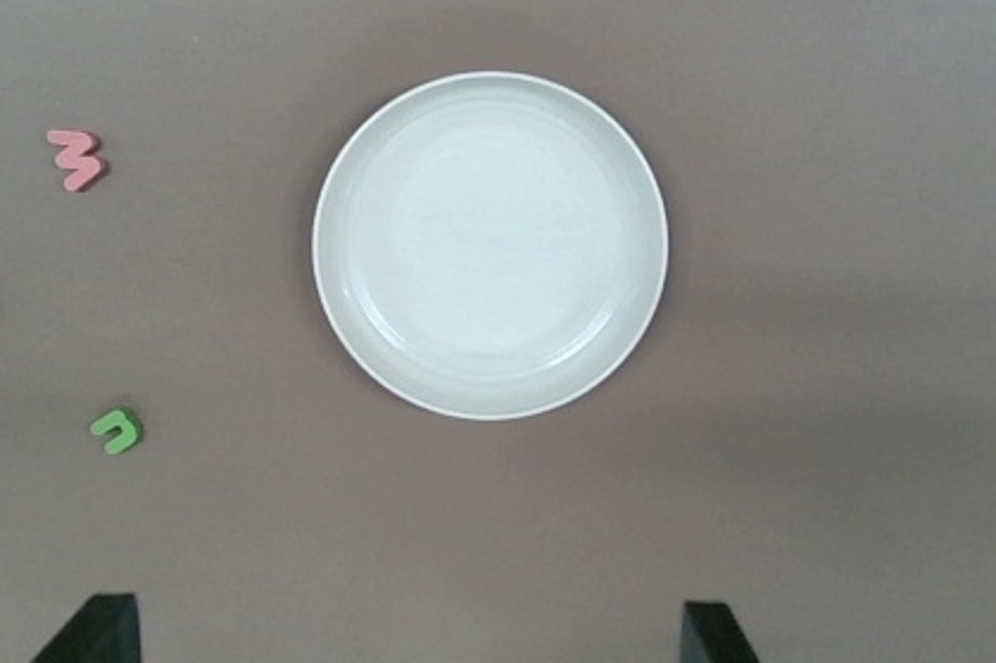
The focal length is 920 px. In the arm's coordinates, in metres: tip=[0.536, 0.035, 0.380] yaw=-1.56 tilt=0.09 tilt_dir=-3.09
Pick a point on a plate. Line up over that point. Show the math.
Plate: pixel (490, 224)
Where the gripper would land: (451, 256)
Gap right in the image ≈ 0.023 m
Gap up in the image ≈ 0.019 m
Image right, in the arm's axes = (cos(yaw), sin(yaw)) = (cos(-1.56), sin(-1.56)) = (0.011, -1.000)
Image up, in the arm's axes = (-sin(yaw), cos(yaw)) = (1.000, 0.011)
Move = gap right · image right + gap up · image up = 0.023 · (0.011, -1.000) + 0.019 · (1.000, 0.011) = (0.019, -0.023) m
New position = tip + move = (0.536, 0.035) + (0.019, -0.023) = (0.555, 0.012) m
Length of the move = √(0.019² + (-0.023)²) = 0.030 m
Lined up already (within 0.02 m)? 0.030 ≥ 0.02, so no
